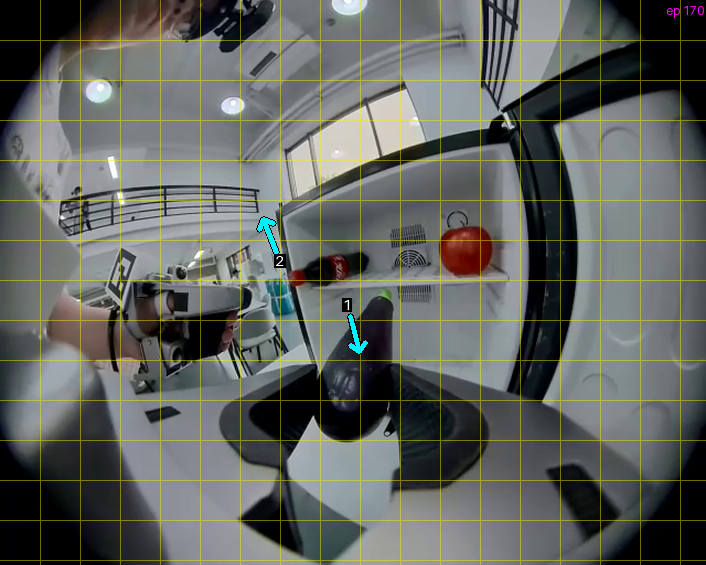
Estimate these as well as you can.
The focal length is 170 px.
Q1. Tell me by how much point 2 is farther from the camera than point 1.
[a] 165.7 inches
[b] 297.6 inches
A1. a

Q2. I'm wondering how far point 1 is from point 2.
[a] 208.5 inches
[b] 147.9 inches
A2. a

